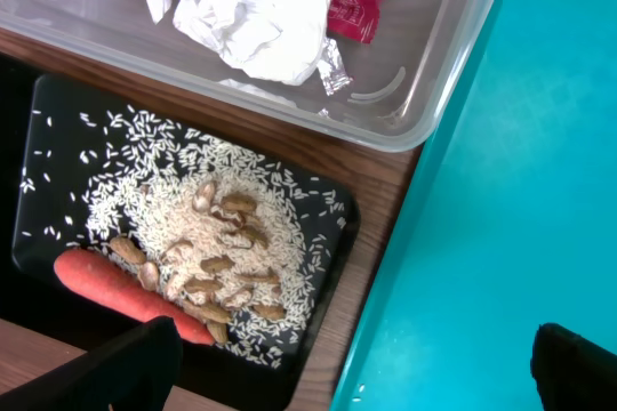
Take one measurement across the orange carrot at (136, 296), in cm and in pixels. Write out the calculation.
Physical span ≈ 12.5 cm
Edge pixels: (56, 259), (207, 330)
Span in pixels = √((207 - 56)² + (330 - 259)²) = 167 px
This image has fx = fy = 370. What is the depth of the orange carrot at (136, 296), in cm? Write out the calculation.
Depth = focal length × physical span / span in pixels = 370 × 12.5 / 167 = 27.7 cm
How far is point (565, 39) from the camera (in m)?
0.232
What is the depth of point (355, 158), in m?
0.263
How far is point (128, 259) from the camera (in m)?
0.287
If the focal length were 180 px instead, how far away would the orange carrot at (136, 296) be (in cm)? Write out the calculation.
Depth = focal length × physical span / span in pixels = 180 × 12.5 / 167 = 13.5 cm
